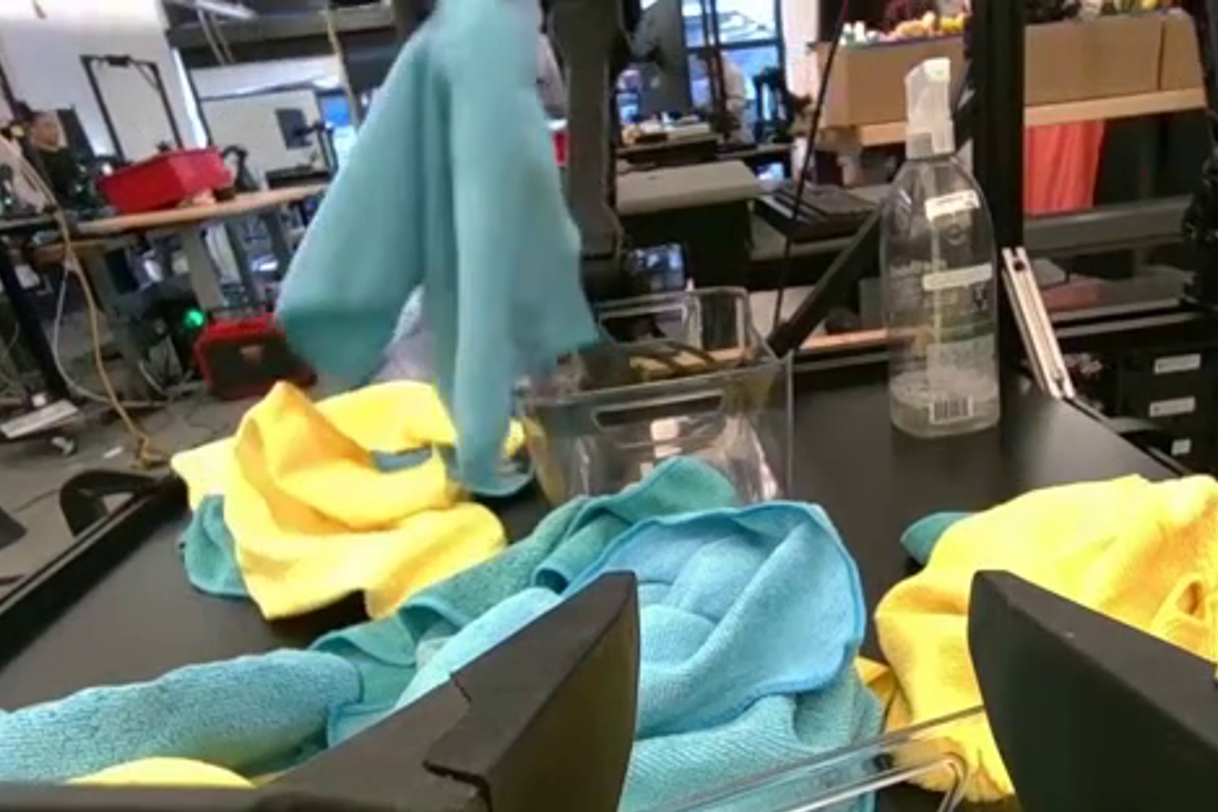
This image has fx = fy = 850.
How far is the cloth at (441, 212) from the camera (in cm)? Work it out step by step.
Real size ≈ 14.5 cm
Edges: (347, 164), (578, 284)
Size in pixels = √((578 − 347)² + (284 − 164)²) = 260 px
Distance from the camera = focal length × real size / size in pixels = 850 × 14.5 / 260 = 47.4 cm
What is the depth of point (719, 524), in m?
0.37
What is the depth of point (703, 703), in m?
0.30
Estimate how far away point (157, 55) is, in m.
4.32
